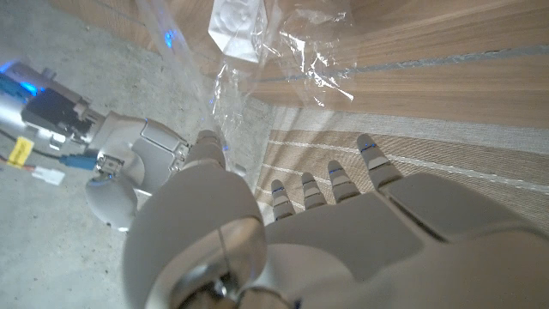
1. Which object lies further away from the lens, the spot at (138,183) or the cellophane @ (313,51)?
The cellophane @ (313,51)
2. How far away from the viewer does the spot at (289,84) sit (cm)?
50.9 cm
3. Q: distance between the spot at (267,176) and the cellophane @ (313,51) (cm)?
57.6 cm
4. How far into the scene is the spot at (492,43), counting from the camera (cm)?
18.9 cm
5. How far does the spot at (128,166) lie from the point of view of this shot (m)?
0.231 m
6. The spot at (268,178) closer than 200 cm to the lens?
Yep
